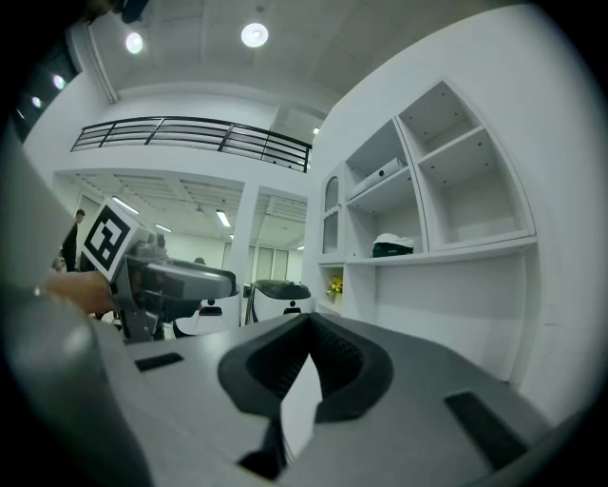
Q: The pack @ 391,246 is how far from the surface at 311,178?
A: About 7 feet apart.
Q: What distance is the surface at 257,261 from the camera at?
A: It's about 18 feet away.
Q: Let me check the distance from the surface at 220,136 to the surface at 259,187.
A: I get 4 feet.
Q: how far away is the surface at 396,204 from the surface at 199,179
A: About 8 feet apart.
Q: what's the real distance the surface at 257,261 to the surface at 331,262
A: Straight line: 16 feet.
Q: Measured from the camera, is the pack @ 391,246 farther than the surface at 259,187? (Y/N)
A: N
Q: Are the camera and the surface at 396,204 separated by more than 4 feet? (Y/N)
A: N
